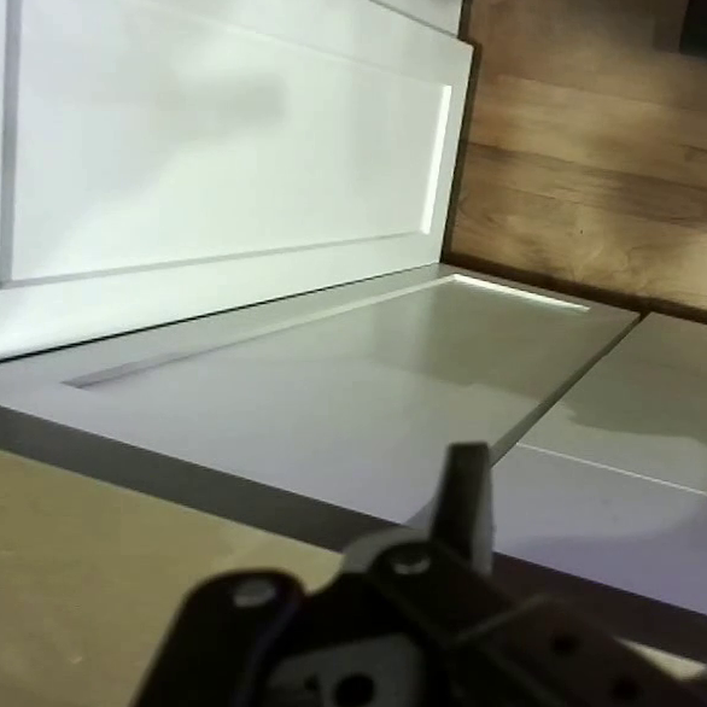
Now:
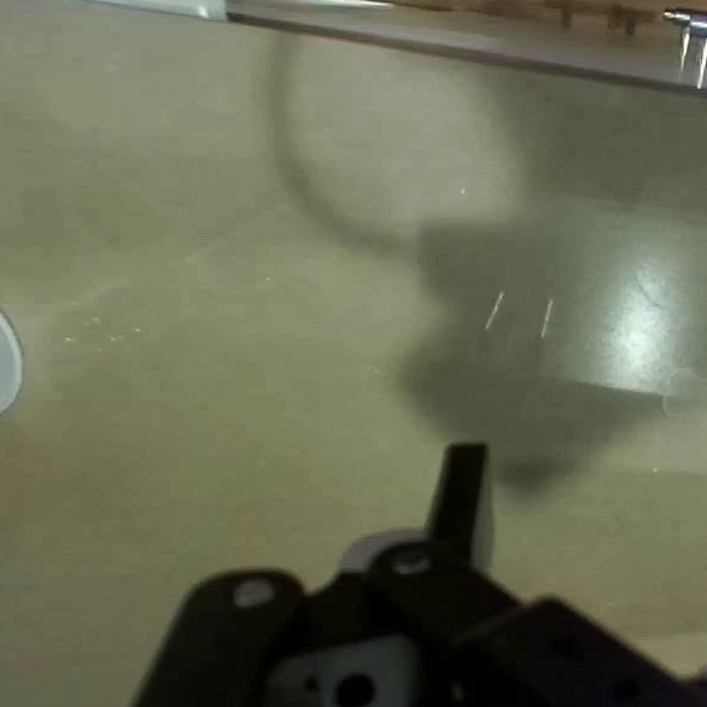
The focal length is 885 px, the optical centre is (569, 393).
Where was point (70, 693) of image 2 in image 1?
out of view
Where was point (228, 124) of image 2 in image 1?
hidden
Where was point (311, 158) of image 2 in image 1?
out of view
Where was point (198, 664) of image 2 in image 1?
on the gripper
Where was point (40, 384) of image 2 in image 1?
out of view
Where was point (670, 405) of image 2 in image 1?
out of view
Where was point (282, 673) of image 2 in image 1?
on the gripper
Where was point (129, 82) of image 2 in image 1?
hidden
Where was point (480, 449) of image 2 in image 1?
on the gripper
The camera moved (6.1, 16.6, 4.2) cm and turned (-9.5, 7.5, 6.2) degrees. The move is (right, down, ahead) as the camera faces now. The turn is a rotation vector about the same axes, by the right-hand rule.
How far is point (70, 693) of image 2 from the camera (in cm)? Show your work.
Same point in image 1: out of view, so can't triangulate
Depth ≈ 46.4 cm
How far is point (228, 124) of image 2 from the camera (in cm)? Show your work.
Same point in image 1: hidden, so can't triangulate
Depth ≈ 33.7 cm
